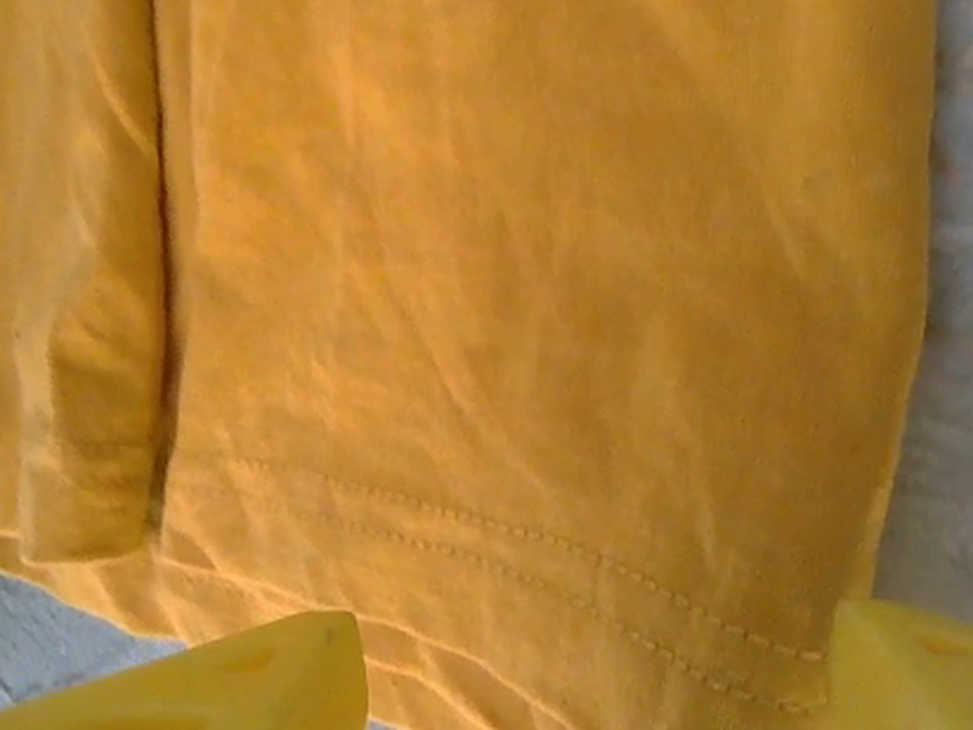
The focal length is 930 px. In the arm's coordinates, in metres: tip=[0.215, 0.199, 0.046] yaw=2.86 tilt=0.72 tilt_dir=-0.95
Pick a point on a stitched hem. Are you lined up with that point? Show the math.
Stitched hem: at (608, 610)
Going straight down, the gripper lands at: (685, 596)
Offset right in the image ≈ -0.011 m
Offset up in the image ≈ -0.004 m
Image right, in the arm's axes = (cos(yaw), sin(yaw)) = (cos(2.86), sin(2.86)) = (-0.961, 0.278)
Image up, in the arm's axes = (-sin(yaw), cos(yaw)) = (-0.278, -0.961)
Move = offset right × image right + offset up × image up = -0.011 × (-0.961, 0.278) + (-0.004) × (-0.278, -0.961) = (0.012, 0.001) m
Goal = tip + move = (0.215, 0.199) + (0.012, 0.001) = (0.227, 0.200) m
Distance to move = √(0.012² + 0.001²) = 0.012 m
Lined up (within 0.02 m)? 0.012 < 0.02, so yes
